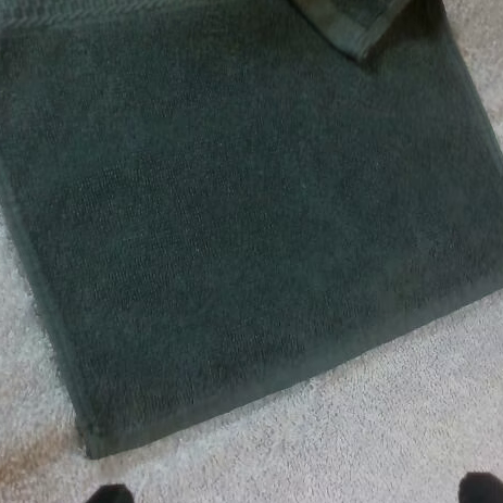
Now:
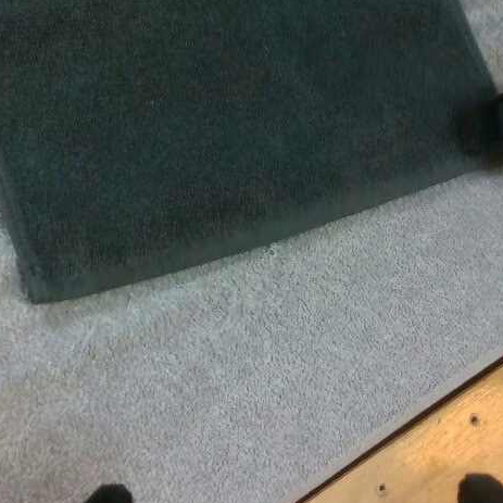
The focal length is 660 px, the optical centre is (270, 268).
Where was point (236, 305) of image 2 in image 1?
[278, 441]
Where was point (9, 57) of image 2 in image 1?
[65, 220]
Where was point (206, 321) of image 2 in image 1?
[251, 459]
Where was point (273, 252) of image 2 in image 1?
[312, 386]
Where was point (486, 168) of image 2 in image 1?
out of view
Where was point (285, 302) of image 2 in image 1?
[324, 434]
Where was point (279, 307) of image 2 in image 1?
[319, 440]
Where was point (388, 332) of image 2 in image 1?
[423, 457]
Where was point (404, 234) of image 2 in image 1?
[437, 355]
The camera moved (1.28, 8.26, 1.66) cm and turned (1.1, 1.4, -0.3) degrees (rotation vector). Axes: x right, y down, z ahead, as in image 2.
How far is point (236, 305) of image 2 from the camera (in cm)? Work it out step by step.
In image 1: (278, 441)
Lens distortion: small
With the camera's turn undone = (278, 441) rotated by (-1.1, -1.4, 0.3) degrees = (261, 455)
Shift in y = 455 - 305 = 150 px
Pixels from centre = 455 - 268 = 187 px
Depth = (focal length · move down - pixels from centre · move ahead) / shift = (660 · 8.26 - 187 · 1.66) / 150 = (5451.6 - 310.42) / 150 = 5141.18 / 150 = 34.3 cm
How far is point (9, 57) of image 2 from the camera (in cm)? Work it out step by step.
In image 1: (65, 220)
Lens distortion: small
With the camera's turn undone = (65, 220) rotated by (-1.1, -1.4, 0.3) degrees = (48, 231)
Shift in y = 231 - 57 = 174 px
Pixels from centre = 231 - 268 = -37 px
Depth = (focal length · move down - pixels from centre · move ahead) / shift = (660 · 8.26 - (-37) · 1.66) / 174 = (5451.6 - (-61.42)) / 174 = 5513.02 / 174 = 31.7 cm
